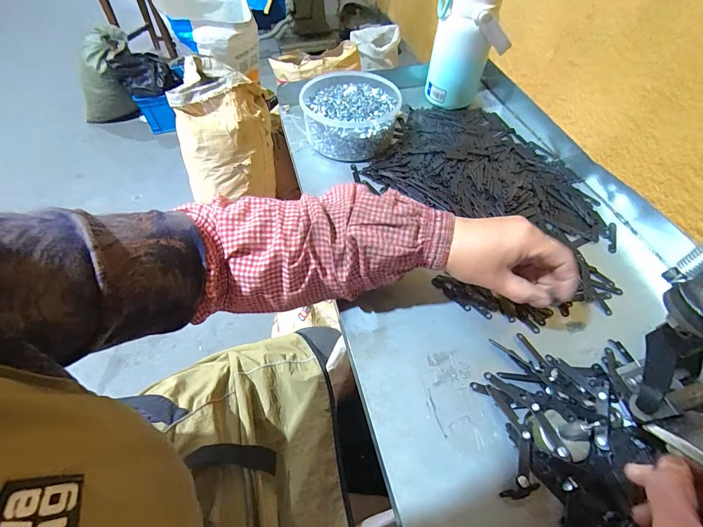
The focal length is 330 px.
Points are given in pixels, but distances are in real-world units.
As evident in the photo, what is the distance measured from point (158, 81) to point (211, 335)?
1.413m

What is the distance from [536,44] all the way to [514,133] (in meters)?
1.190

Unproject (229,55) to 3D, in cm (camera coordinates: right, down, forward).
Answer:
(-48.6, -83.0, 131.7)

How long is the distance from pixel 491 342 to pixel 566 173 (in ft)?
1.035

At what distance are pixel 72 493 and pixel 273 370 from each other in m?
0.395

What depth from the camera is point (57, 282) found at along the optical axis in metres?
0.193

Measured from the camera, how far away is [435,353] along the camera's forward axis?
13.11 inches

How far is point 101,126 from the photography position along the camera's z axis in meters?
2.032

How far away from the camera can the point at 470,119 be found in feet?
1.898

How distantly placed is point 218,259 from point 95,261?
0.314 ft

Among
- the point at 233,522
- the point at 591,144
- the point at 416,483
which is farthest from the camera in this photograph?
the point at 591,144

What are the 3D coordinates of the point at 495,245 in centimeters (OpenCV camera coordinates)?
(12.3, -1.6, 28.3)

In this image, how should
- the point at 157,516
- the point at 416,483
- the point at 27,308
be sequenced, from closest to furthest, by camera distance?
the point at 27,308 < the point at 157,516 < the point at 416,483

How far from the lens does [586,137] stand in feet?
4.078

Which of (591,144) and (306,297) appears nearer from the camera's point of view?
(306,297)

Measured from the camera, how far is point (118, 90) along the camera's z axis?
69.40 inches

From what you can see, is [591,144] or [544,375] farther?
[591,144]

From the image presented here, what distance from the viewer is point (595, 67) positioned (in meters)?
1.210

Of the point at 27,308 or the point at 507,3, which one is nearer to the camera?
the point at 27,308

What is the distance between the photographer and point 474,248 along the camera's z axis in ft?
0.945

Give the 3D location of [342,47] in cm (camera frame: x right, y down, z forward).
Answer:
(-3.6, -85.4, 130.4)

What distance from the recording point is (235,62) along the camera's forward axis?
1343mm

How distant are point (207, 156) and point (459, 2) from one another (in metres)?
0.906
